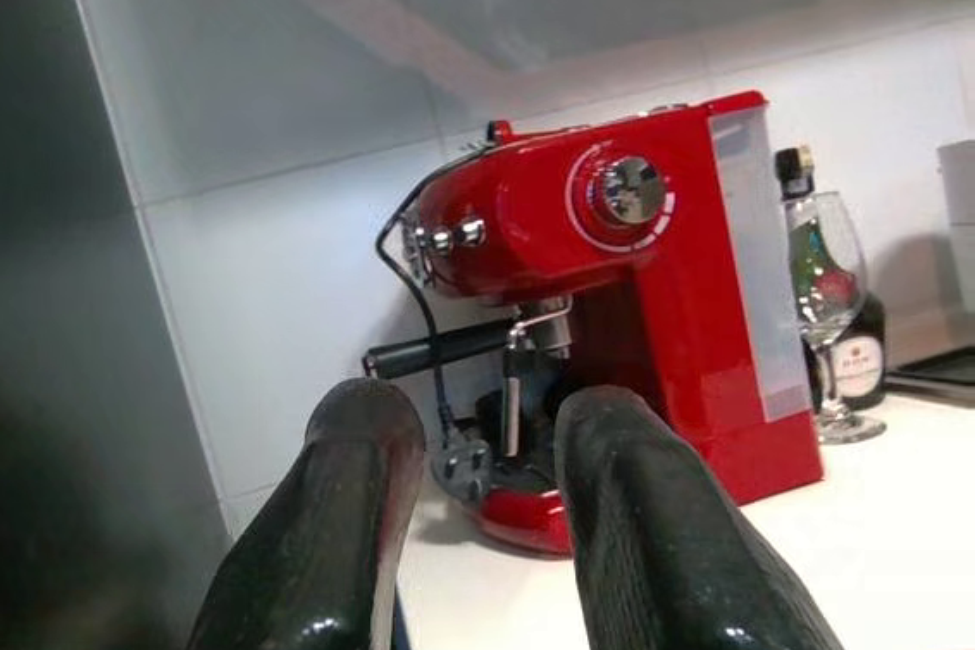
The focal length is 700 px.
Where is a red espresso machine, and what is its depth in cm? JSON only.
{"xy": [627, 238], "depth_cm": 46.6}
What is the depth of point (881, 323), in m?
0.630
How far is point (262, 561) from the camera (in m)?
0.063
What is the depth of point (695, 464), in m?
0.074
